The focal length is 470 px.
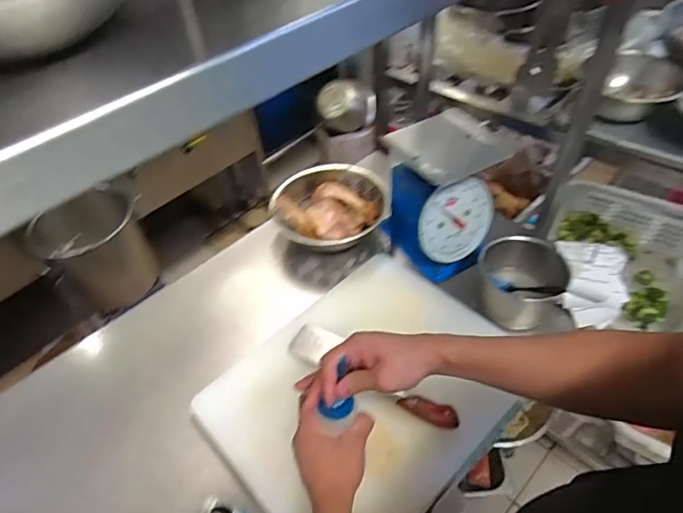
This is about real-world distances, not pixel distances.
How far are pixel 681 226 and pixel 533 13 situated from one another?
642 mm

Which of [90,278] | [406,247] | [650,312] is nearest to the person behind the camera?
[406,247]

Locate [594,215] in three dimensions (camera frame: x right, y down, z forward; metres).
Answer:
(0.630, -0.103, 1.226)

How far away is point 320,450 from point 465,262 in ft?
1.609

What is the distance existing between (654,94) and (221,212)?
1.675 meters

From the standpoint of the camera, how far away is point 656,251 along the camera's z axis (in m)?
1.212

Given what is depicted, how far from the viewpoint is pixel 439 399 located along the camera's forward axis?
2.248 feet

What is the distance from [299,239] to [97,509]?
1.723 ft

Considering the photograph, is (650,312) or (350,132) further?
(350,132)

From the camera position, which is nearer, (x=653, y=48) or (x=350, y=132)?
(x=653, y=48)

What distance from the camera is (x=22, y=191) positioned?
19.1 centimetres

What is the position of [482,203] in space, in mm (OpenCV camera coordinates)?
(259, -98, 894)

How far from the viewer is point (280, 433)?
69.4 centimetres

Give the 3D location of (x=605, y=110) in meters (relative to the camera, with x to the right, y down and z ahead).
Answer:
(0.431, -0.241, 0.803)

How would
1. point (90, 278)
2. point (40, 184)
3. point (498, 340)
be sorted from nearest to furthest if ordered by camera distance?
1. point (40, 184)
2. point (498, 340)
3. point (90, 278)

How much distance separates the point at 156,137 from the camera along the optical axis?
8.50 inches

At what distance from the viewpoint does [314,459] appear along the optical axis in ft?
1.684

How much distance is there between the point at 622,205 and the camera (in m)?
1.205

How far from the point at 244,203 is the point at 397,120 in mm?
787

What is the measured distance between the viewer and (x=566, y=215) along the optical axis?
1.236 metres

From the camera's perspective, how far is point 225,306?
0.913 m

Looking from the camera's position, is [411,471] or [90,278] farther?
[90,278]

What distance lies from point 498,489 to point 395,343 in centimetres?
88.6
